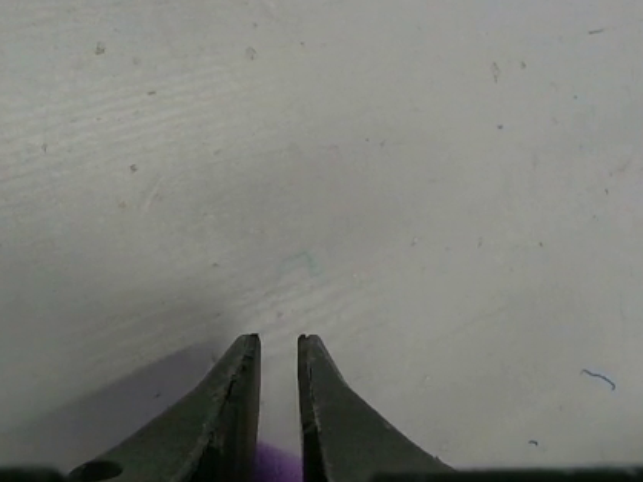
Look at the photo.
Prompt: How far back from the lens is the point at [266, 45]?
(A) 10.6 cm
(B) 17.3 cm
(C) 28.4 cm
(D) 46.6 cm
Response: (B) 17.3 cm

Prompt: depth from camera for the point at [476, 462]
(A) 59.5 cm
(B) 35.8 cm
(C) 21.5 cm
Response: (C) 21.5 cm

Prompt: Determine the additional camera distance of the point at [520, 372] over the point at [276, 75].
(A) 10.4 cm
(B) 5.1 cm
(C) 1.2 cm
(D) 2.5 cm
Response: (B) 5.1 cm

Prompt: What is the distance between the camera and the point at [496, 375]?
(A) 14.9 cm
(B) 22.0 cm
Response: (B) 22.0 cm

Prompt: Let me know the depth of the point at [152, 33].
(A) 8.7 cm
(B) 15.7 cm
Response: (B) 15.7 cm

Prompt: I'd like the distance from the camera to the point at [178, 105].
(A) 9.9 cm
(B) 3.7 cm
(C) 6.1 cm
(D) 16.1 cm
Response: (D) 16.1 cm

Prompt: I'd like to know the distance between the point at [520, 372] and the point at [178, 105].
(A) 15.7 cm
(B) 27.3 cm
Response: (A) 15.7 cm

